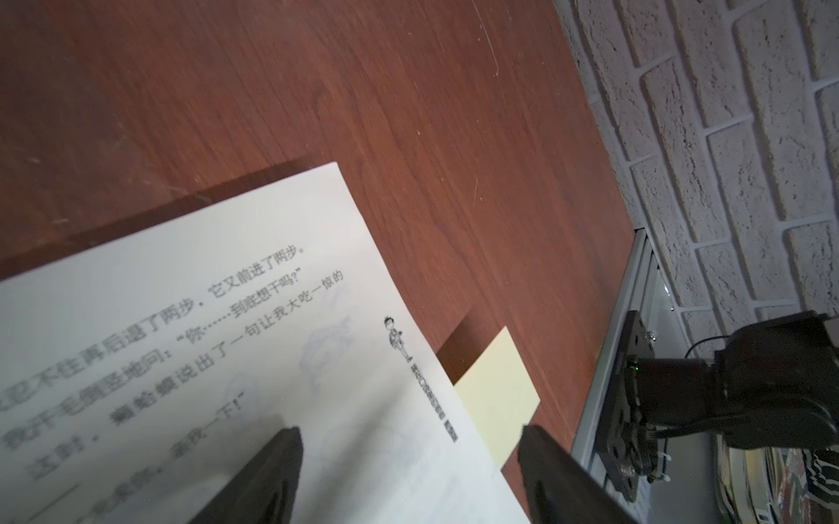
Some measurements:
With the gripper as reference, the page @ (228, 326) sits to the left.
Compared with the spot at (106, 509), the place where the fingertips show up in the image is higher.
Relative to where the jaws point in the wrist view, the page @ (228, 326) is 27mm up.
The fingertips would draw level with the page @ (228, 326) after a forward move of 16mm.
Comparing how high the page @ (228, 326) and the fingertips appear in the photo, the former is higher.
